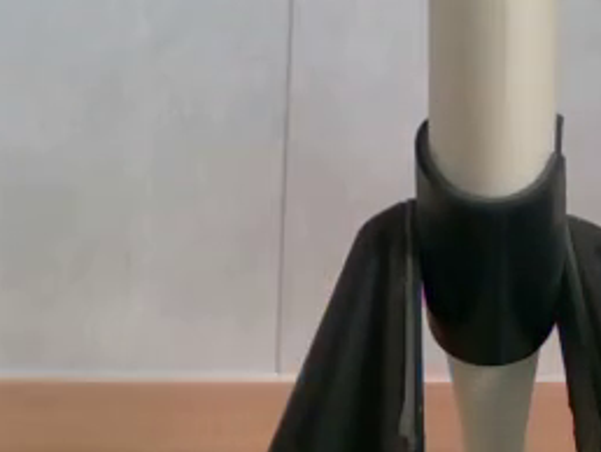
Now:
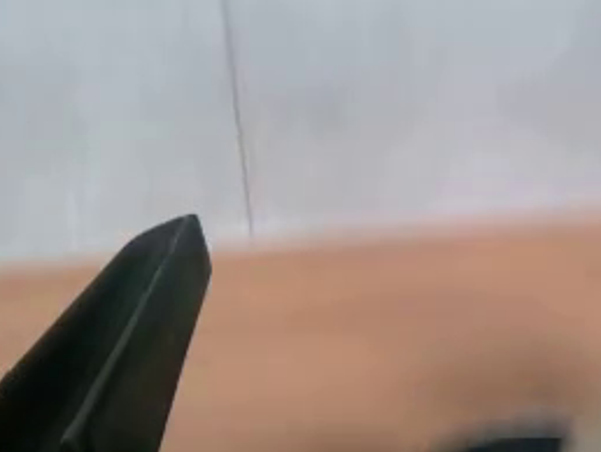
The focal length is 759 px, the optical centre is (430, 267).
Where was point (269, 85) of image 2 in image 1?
[315, 235]
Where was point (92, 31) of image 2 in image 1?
[157, 173]
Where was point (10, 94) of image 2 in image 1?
[71, 221]
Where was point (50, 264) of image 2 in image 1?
[79, 384]
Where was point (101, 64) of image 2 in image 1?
[161, 202]
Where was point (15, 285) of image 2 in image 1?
[43, 403]
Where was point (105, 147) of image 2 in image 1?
[151, 277]
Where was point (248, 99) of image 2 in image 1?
[293, 246]
